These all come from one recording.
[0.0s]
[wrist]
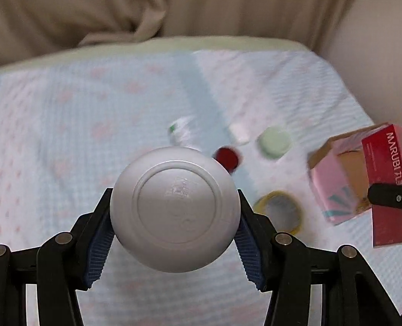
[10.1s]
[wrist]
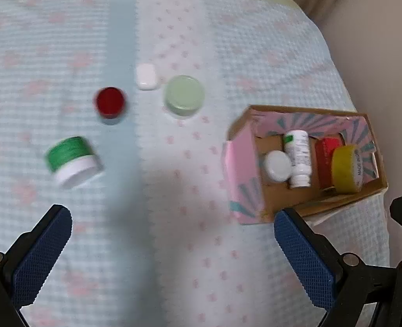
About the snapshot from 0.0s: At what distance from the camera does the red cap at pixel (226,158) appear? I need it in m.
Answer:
Maybe 0.452 m.
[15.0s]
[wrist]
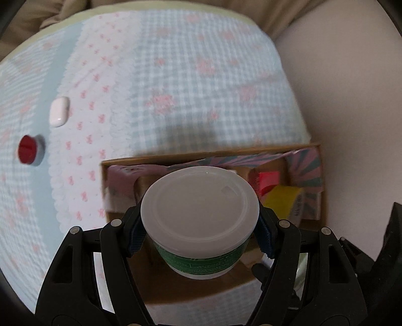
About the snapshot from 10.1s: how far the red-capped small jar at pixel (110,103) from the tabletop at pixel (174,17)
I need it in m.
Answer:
About 0.287 m.
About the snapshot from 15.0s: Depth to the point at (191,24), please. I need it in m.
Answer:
The point at (191,24) sits about 0.285 m away.
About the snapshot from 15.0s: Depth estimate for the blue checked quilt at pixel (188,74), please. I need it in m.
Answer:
Roughly 0.253 m from the viewpoint.
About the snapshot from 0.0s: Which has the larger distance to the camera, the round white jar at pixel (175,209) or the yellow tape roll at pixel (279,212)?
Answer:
The yellow tape roll is the farther one.
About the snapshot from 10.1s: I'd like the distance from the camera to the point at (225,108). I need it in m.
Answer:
Roughly 0.446 m.
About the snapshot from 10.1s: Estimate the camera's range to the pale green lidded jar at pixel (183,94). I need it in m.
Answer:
Looks like 0.396 m.
